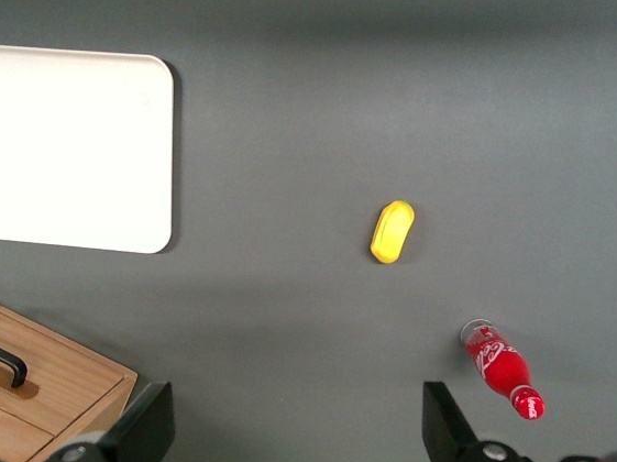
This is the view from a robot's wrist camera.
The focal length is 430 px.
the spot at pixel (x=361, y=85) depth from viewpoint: 553 mm
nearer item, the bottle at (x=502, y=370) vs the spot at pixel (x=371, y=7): the bottle at (x=502, y=370)
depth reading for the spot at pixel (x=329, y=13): 544 mm
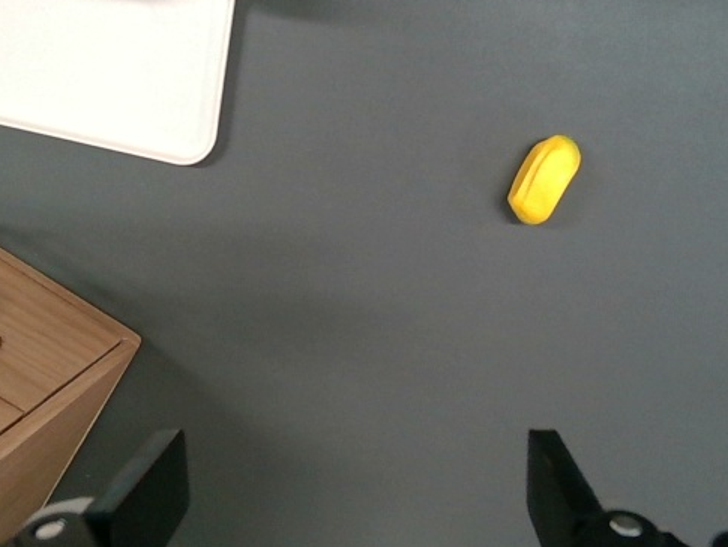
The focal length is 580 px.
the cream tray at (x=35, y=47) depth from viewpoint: 536 mm
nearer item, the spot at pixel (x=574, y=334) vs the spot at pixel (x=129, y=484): the spot at pixel (x=129, y=484)
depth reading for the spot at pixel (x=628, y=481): 622 mm
